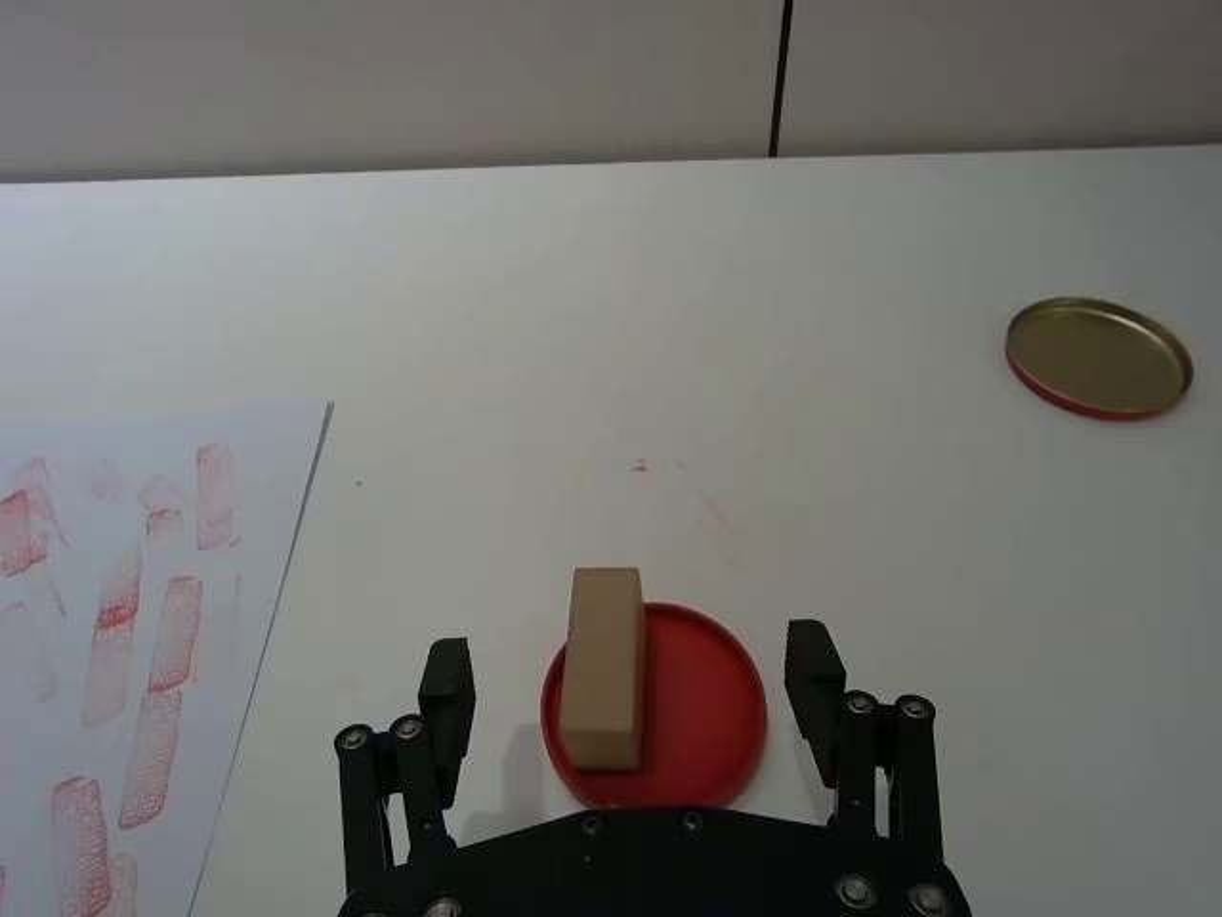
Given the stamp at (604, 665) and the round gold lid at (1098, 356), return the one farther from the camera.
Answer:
The round gold lid
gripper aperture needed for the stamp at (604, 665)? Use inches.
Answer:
0.8 inches
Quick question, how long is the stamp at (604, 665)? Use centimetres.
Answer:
5.3 centimetres
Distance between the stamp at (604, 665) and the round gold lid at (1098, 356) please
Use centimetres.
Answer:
22.8 centimetres
